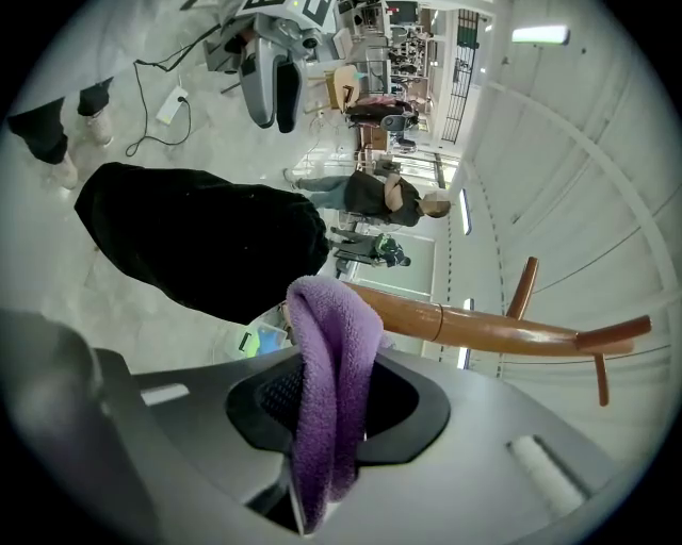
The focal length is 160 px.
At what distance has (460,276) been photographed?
299.6 cm

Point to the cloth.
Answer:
(333, 374)

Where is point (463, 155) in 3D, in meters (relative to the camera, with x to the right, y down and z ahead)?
(3.044, -2.833, 2.983)

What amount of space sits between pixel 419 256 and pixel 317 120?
3.831 meters

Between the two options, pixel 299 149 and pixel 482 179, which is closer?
pixel 299 149

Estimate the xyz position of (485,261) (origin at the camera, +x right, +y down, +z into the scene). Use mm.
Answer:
(2273, -114, 2057)

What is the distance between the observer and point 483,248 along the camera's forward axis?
221.3cm

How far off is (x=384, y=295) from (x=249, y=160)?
1669 millimetres

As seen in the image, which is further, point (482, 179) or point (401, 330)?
point (482, 179)

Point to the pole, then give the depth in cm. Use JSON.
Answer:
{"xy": [469, 325], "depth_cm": 10.4}

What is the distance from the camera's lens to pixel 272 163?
4.651 ft

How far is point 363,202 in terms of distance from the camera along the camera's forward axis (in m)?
1.299

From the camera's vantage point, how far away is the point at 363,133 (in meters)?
3.274

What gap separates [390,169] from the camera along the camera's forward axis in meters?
4.579

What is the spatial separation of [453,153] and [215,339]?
9.835 meters

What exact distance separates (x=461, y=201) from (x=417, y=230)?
5.832 feet

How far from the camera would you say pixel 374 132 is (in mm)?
3142

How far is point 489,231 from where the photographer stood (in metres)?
2.047

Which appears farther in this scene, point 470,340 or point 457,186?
point 457,186
